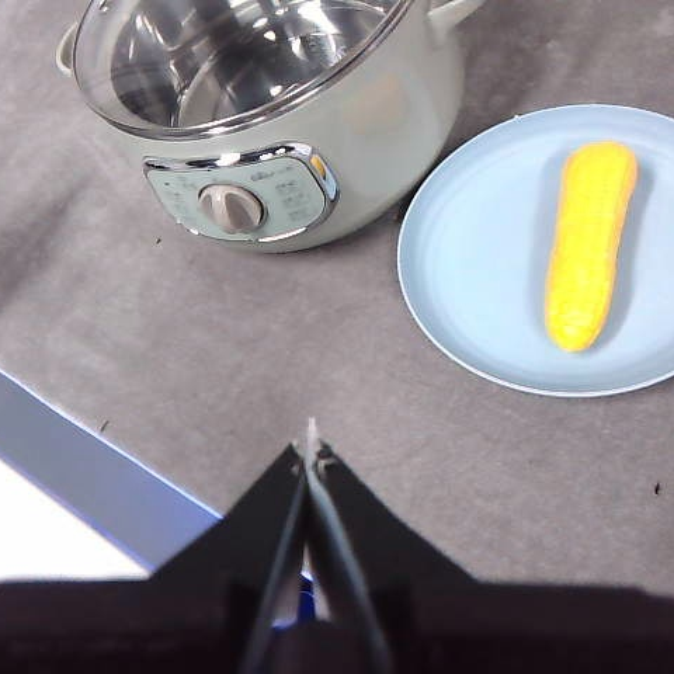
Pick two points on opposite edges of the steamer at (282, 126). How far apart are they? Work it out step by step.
Physical span ~ 21.6 cm
Opposite edges: (110, 126), (451, 126)
Span in pixels = 451 - 110 = 341 px
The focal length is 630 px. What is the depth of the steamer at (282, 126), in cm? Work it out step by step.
Depth = focal length * physical span / span in pixels = 630 * 21.6 / 341 = 39.9 cm
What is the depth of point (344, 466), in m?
0.115
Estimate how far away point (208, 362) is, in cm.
44.0
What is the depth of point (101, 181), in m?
0.563
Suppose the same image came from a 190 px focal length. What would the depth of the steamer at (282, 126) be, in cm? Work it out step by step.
Depth = focal length * physical span / span in pixels = 190 * 21.6 / 341 = 12.0 cm
